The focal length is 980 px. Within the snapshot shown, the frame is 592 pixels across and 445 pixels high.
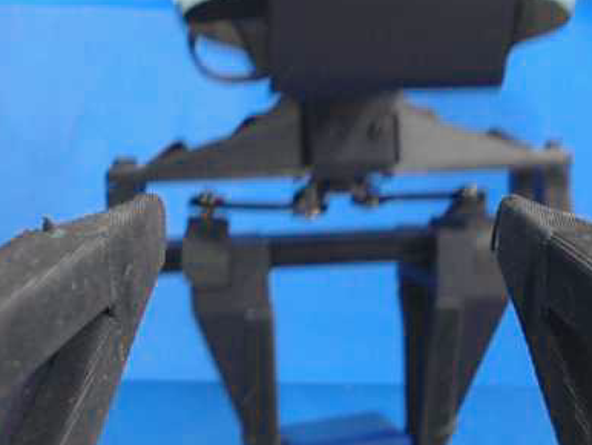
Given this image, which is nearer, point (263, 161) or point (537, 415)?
point (263, 161)

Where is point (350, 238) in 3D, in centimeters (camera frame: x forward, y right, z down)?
(29.1, 1.6, 0.5)

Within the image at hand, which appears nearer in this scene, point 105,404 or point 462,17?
point 105,404

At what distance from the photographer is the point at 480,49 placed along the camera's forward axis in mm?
227

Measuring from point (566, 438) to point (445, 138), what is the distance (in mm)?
150

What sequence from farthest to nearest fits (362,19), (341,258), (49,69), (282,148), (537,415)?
(49,69) > (537,415) > (341,258) > (282,148) > (362,19)

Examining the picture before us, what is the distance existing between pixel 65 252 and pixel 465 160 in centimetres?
16.3

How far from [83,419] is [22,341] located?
2.7cm

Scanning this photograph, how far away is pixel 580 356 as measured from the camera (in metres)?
0.14

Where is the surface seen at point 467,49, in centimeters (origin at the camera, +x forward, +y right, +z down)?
(22.7, 4.0, -4.0)

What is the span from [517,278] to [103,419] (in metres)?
0.07

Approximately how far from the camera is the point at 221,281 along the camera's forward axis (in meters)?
0.27

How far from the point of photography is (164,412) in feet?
1.33

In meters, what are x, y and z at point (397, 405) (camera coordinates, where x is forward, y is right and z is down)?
(0.411, 0.043, 0.077)

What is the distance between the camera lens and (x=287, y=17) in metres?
0.22

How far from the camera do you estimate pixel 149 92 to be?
0.53 metres

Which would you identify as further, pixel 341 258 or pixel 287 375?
pixel 287 375

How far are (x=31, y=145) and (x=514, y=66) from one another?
0.27 m

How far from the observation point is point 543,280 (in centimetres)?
13.8

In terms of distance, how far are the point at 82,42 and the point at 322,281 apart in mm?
210

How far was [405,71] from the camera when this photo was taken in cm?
22.9

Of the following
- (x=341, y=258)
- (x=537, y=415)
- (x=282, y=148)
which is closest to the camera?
(x=282, y=148)

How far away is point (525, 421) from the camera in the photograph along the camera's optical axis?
1.343ft
